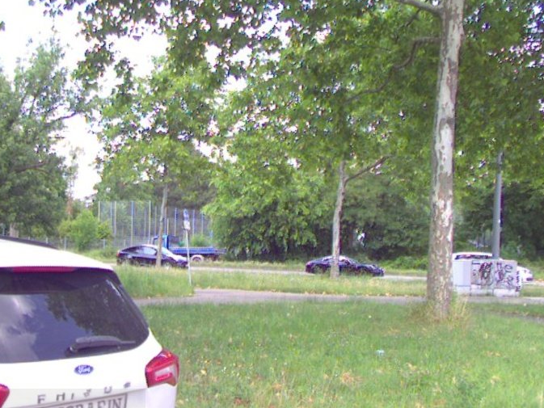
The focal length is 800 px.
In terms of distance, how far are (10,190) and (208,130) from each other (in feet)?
60.3

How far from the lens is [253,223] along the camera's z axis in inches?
2588

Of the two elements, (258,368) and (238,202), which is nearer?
(258,368)

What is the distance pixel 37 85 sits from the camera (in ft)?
87.4

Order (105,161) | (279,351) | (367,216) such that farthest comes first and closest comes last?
(367,216) > (105,161) > (279,351)

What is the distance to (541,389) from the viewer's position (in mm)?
8131

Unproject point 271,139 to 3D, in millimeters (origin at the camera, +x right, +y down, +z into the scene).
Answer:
(-134, -2708, 35768)

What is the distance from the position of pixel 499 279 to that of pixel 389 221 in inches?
1253

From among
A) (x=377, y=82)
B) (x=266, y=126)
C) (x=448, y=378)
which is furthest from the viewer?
(x=266, y=126)

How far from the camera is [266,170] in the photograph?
1420 inches

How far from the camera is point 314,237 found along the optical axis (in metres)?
65.2

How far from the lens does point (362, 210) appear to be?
6431 centimetres

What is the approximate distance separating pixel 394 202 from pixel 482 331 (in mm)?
54855

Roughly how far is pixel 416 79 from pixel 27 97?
14.6 meters

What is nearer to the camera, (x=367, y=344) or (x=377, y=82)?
(x=367, y=344)

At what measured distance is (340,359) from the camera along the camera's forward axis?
9066 mm

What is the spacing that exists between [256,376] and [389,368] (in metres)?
1.50

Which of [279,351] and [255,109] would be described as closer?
[279,351]

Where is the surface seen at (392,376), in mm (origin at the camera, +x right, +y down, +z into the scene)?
(1148, 1646, 8180)

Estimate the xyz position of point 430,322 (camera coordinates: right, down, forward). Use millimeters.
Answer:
(2430, 1824, 13324)

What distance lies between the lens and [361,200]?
6716 cm

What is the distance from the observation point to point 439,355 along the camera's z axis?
31.5 ft

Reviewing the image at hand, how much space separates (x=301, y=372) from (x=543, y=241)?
7314cm
